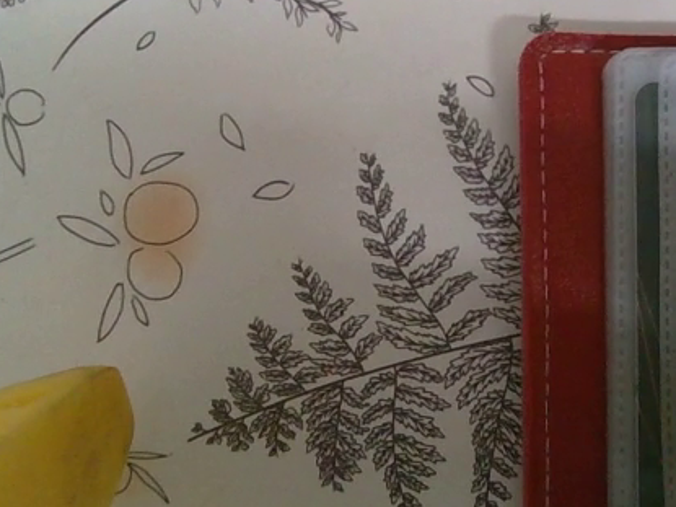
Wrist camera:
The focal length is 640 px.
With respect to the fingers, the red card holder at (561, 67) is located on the right.
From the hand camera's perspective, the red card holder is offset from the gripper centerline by 4 cm up.
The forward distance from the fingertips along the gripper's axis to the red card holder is 3 cm.
